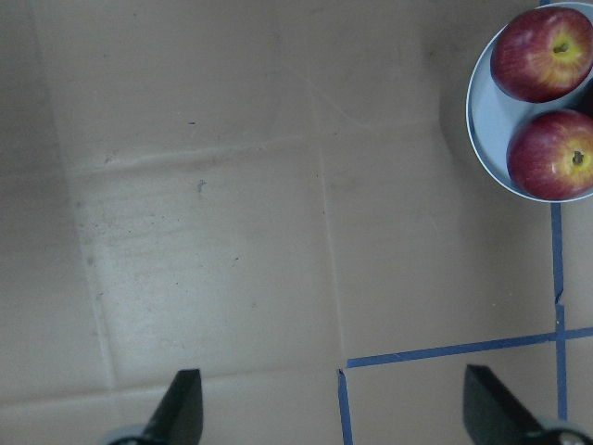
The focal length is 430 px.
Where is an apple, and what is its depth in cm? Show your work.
Pixel: (550, 147)
Edges: (549, 111), (549, 199)
Size in the image = 199 - 111 = 88 px
Physical size: about 7.8 cm
Distance from the camera = focal length * physical size / size in the image = 430 * 7.8 / 88 = 38.1 cm
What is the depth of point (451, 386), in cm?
46.4
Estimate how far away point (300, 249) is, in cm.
43.9
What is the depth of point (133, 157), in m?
0.423
